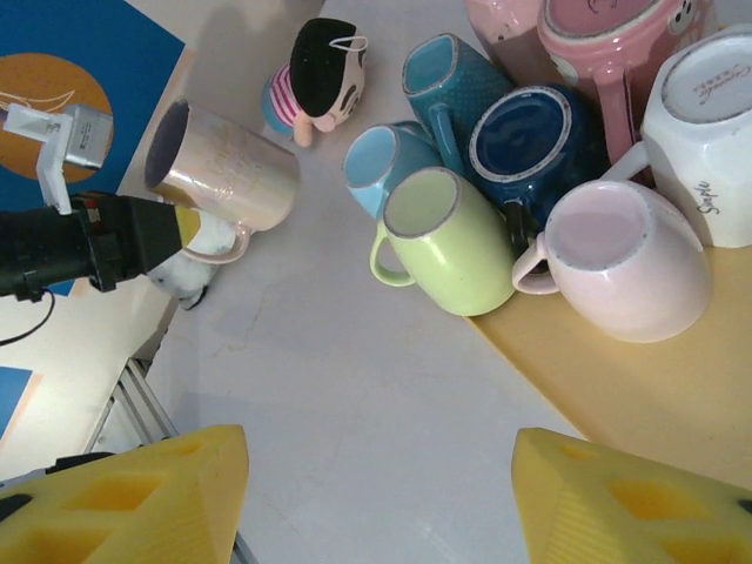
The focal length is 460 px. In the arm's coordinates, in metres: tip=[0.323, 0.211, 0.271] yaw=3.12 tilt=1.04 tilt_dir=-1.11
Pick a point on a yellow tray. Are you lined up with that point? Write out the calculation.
Yellow tray: pixel (670, 402)
Where the gripper would land if it went straight down: (636, 467)
Error right in the image: about 0.025 m
Error up in the image: about 0.037 m
Image right, in the arm's axes = (cos(yaw), sin(yaw)) = (cos(3.12), sin(3.12)) = (-1.000, 0.022)
Image up, in the arm's axes = (-sin(yaw), cos(yaw)) = (-0.022, -1.000)
Move = error right * image right + error up * image up = 0.025 * (-1.000, 0.022) + 0.037 * (-0.022, -1.000) = (-0.026, -0.036) m
Target = tip + move = (0.323, 0.211) + (-0.026, -0.036) = (0.297, 0.175) m
Length of the move = sqrt((-0.026)^2 + (-0.036)^2) = 0.044 m
Lined up (within 0.02 m)? 0.044 >= 0.02, so no
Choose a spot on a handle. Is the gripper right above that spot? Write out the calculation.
Handle: pixel (393, 279)
Where the gripper would land if it went straight down: (636, 467)
Error right in the image: about -0.153 m
Error up in the image: about 0.150 m
Image right, in the arm's axes = (cos(yaw), sin(yaw)) = (cos(3.12), sin(3.12)) = (-1.000, 0.022)
Image up, in the arm's axes = (-sin(yaw), cos(yaw)) = (-0.022, -1.000)
Move = error right * image right + error up * image up = -0.153 * (-1.000, 0.022) + 0.150 * (-0.022, -1.000) = (0.150, -0.153) m
Target = tip + move = (0.323, 0.211) + (0.150, -0.153) = (0.473, 0.058) m
Length of the move = sqrt(0.150^2 + (-0.153)^2) = 0.214 m
Lined up (within 0.02 m)? 0.214 >= 0.02, so no
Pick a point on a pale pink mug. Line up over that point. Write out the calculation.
Pale pink mug: pixel (609, 46)
Where the gripper would land if it went straight down: (636, 467)
Error right in the image: about 0.047 m, after correcting for the viewing angle (in raw pixels, the point is left of the landing spot)
Error up in the image: about 0.210 m
Image right, in the arm's axes = (cos(yaw), sin(yaw)) = (cos(3.12), sin(3.12)) = (-1.000, 0.022)
Image up, in the arm's axes = (-sin(yaw), cos(yaw)) = (-0.022, -1.000)
Move = error right * image right + error up * image up = 0.047 * (-1.000, 0.022) + 0.210 * (-0.022, -1.000) = (-0.052, -0.209) m
Target = tip + move = (0.323, 0.211) + (-0.052, -0.209) = (0.271, 0.002) m
Length of the move = sqrt((-0.052)^2 + (-0.209)^2) = 0.215 m
Lined up before the move (within 0.02 m)? 0.215 >= 0.02, so no
